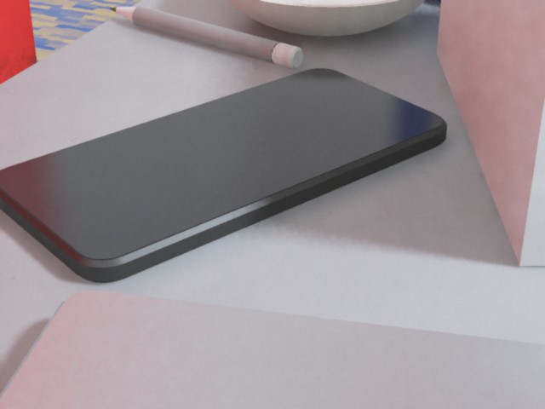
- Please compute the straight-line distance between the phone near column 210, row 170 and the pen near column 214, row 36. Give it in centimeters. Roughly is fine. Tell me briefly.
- Approximately 13cm.
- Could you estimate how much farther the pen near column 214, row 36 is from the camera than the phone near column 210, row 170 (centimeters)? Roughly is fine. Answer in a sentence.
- It's 12cm farther away.
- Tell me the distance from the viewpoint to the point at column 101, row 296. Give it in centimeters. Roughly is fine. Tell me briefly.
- Approximately 27cm.
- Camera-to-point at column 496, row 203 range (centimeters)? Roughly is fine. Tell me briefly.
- 34cm, roughly.
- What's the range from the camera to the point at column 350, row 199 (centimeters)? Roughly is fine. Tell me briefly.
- 34cm or so.
